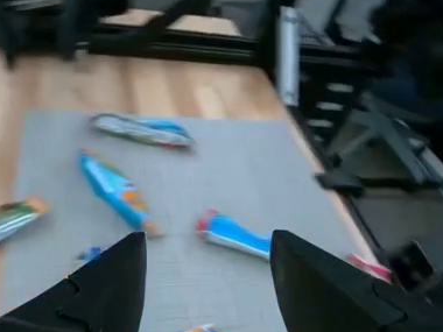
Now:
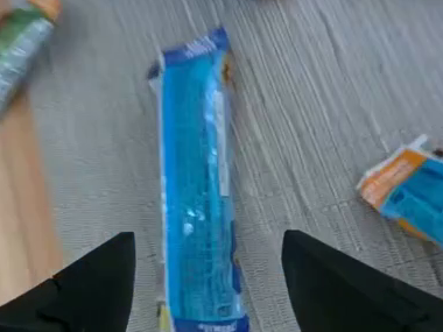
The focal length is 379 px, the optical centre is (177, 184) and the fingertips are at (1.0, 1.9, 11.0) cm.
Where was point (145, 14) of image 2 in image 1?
[89, 226]
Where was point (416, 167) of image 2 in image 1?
out of view
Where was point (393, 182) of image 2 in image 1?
out of view
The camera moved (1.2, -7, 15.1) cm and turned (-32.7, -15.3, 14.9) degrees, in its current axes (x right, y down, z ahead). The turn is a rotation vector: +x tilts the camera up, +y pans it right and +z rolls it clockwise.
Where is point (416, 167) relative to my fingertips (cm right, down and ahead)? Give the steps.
Same point in image 1: out of view, so can't triangulate
Depth ≈ 16.0 cm
Right of the camera = (x - centre x) × depth / focal length = (416 - 177) × 16.0 / 379 = 10.1 cm
Down from the camera = (y - centre y) × depth / focal length = (167 - 184) × 16.0 / 379 = -0.7 cm
Offset = (right, down, depth) - fingertips = (10.1, -0.7, 16.0) - (1.0, 1.9, 11.0) = (9.1, -2.6, 5.0) cm
Would closing now pinch that exact spot? no
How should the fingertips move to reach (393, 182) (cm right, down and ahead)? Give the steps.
Same point in image 1: out of view, so can't triangulate
Depth ≈ 16.2 cm
Right of the camera = (x - centre x) × depth / focal length = (393 - 177) × 16.2 / 379 = 9.2 cm
Down from the camera = (y - centre y) × depth / focal length = (182 - 184) × 16.2 / 379 = -0.1 cm
Offset = (right, down, depth) - fingertips = (9.2, -0.1, 16.2) - (1.0, 1.9, 11.0) = (8.2, -2.0, 5.2) cm
Would closing now pinch that exact spot? no
